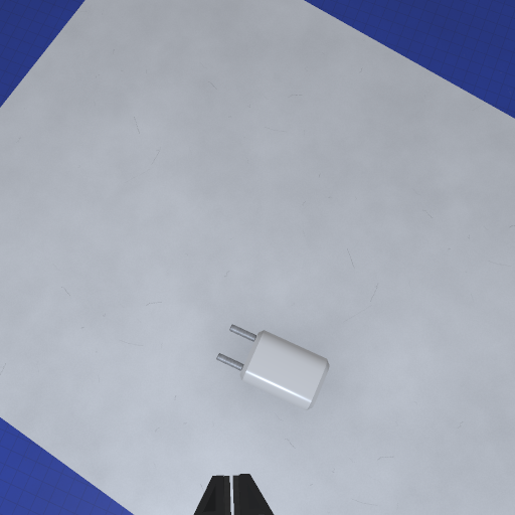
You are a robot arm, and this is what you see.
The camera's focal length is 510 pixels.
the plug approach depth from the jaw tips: 16.7 centimetres
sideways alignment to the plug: right 3.2 centimetres
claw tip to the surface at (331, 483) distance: 21.2 centimetres
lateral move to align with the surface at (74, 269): left 9.7 centimetres
